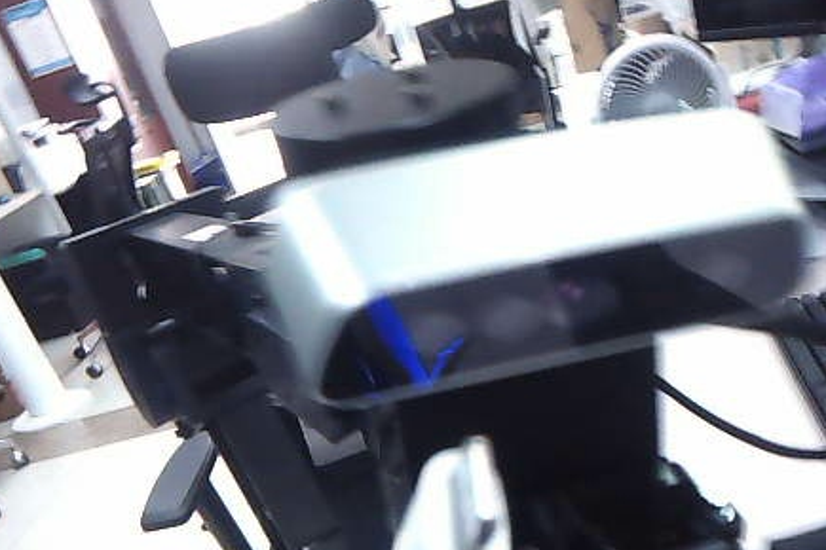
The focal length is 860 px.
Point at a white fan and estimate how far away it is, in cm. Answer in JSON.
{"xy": [656, 74], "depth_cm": 136.3}
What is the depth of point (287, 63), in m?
1.509
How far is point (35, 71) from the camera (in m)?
5.184
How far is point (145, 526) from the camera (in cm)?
140.8
